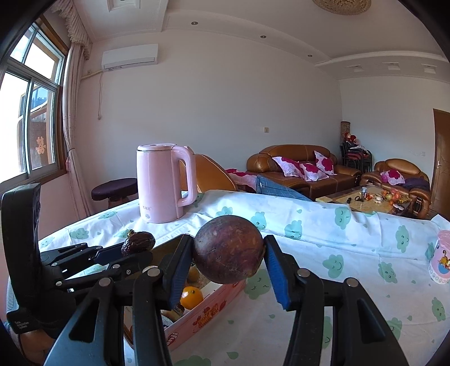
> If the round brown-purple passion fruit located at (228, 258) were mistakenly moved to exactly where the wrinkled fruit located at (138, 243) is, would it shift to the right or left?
left
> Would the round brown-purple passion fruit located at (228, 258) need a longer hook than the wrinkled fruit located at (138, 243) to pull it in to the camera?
no
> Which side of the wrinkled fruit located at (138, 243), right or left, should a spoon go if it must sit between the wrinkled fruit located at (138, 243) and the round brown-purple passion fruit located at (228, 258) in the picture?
right
